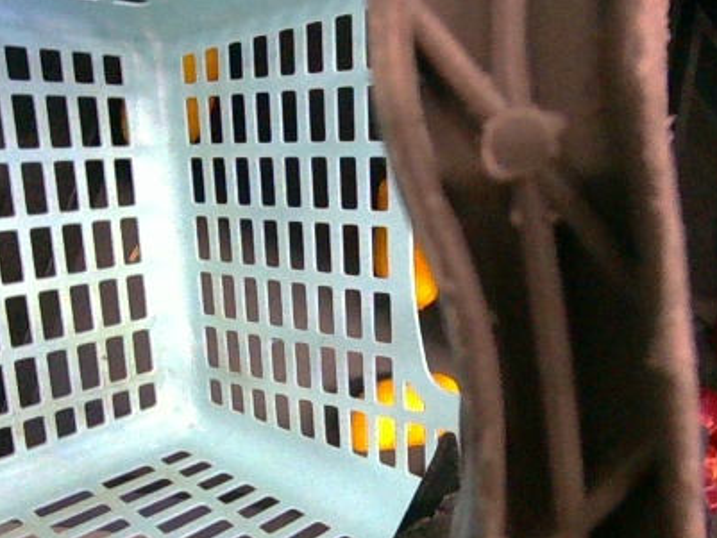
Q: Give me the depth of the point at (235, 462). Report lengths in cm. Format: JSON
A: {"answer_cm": 34.3}
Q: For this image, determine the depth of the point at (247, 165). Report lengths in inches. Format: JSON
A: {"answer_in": 12.9}
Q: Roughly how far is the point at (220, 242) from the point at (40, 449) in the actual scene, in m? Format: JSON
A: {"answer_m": 0.123}
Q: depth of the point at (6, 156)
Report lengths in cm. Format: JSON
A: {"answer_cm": 30.5}
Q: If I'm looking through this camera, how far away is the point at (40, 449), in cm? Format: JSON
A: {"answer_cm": 32.5}
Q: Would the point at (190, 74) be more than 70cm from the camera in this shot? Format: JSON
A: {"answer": false}
